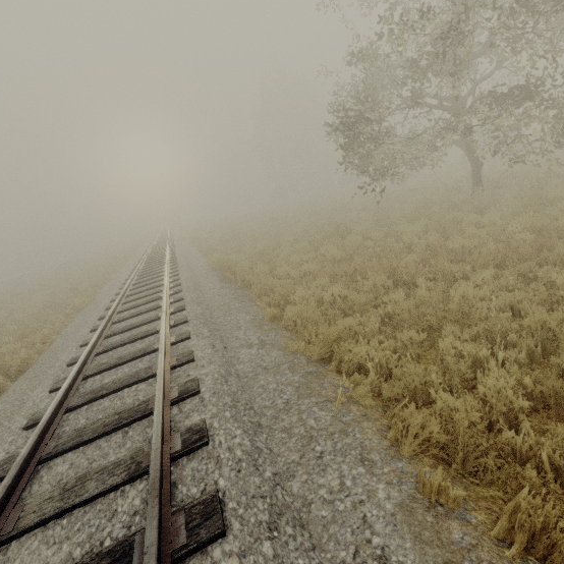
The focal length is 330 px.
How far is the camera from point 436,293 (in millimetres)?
5658

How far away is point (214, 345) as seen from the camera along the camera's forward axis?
241 inches

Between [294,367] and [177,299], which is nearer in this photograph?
[294,367]

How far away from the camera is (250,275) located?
37.2ft

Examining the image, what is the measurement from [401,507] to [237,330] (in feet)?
15.2

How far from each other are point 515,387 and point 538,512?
5.43 ft

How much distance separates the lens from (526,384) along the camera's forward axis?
353 centimetres

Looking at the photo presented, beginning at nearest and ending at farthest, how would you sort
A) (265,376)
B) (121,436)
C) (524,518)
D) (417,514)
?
(524,518) < (417,514) < (121,436) < (265,376)

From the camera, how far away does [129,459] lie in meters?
3.64

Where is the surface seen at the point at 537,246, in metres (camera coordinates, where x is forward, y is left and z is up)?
(7.01, -5.71, 0.79)

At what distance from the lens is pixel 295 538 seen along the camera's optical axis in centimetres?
250

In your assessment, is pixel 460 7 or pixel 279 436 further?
pixel 460 7

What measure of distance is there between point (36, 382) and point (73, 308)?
855cm

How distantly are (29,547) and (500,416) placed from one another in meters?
4.59

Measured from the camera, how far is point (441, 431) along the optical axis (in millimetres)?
2936

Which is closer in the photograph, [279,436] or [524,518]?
[524,518]

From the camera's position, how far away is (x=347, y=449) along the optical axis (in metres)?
3.21

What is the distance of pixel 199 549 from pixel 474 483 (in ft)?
8.04

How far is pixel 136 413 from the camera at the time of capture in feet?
14.6

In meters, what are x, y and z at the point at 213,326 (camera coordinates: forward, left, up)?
(7.21, 1.48, -0.96)

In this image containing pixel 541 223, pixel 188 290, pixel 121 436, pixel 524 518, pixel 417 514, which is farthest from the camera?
pixel 188 290

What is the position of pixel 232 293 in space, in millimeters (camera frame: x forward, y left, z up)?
(9576, 1419, -329)

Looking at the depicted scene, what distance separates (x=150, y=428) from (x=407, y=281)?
5.91 m
